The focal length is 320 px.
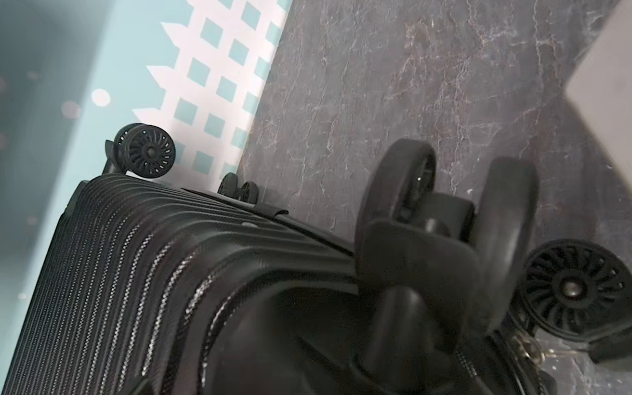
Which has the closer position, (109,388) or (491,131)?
(109,388)

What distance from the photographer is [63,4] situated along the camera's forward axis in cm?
38.6

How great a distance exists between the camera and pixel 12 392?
0.269 meters

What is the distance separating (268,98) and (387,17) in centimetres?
19.9

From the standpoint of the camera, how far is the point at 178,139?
50.3 cm

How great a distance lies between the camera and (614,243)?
0.670 ft

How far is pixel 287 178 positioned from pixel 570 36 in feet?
0.959

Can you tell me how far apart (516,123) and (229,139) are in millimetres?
425

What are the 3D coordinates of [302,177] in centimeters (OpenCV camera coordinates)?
(-1.7, -2.3, 40.0)

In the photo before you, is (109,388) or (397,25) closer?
(109,388)

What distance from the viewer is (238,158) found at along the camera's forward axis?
518 mm

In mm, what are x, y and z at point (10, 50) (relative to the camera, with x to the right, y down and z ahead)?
(-347, -155, 363)

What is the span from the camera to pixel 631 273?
19.5 centimetres

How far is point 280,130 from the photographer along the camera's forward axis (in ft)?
1.489

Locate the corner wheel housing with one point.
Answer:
(415, 253)

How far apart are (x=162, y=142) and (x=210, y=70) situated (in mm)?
228

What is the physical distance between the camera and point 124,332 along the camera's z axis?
0.459ft

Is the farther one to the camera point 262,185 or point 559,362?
point 262,185
